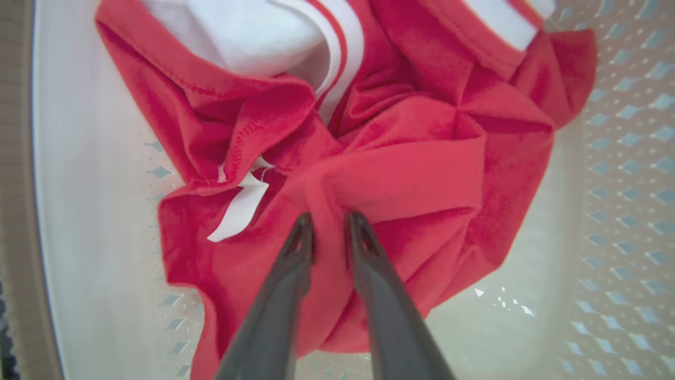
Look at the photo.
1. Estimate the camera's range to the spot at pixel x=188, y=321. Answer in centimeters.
14.2
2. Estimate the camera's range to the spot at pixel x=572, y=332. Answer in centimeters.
13.4
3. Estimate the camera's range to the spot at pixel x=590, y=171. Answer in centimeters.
12.3
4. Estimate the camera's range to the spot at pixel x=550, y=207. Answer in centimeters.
14.7
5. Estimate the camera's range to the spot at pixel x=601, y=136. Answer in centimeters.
11.6
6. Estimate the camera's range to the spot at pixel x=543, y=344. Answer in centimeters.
14.7
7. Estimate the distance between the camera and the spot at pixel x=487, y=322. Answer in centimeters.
16.5
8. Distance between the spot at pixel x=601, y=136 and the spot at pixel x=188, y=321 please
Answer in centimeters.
23.5
